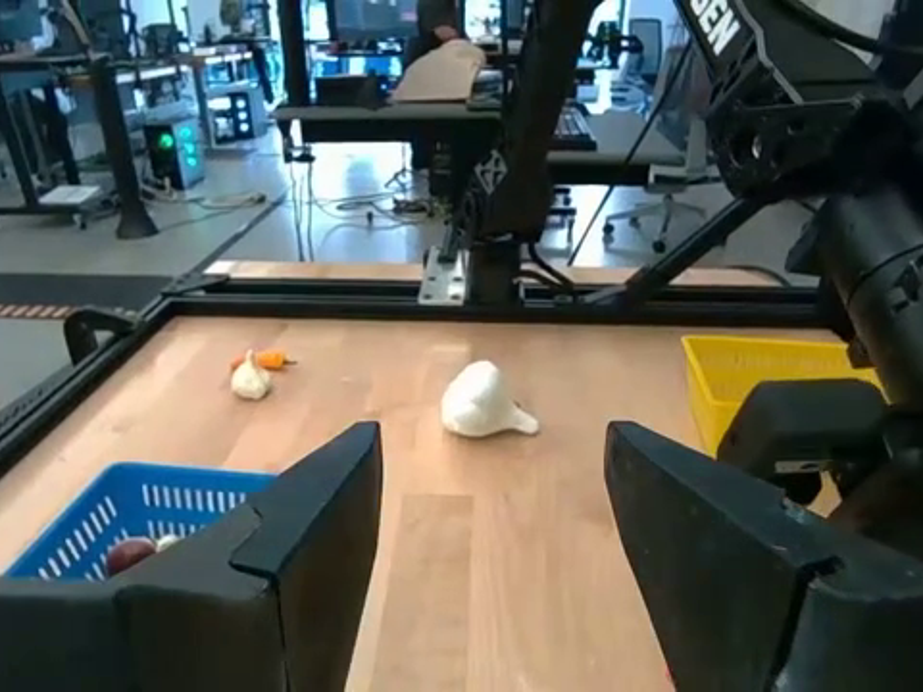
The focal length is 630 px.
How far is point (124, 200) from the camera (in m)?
3.547
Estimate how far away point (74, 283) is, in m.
3.020
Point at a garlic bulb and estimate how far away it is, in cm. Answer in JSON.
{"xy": [483, 412], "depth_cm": 47.2}
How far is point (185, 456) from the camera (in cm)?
47.6
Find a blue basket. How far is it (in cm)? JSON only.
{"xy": [150, 500], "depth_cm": 37.9}
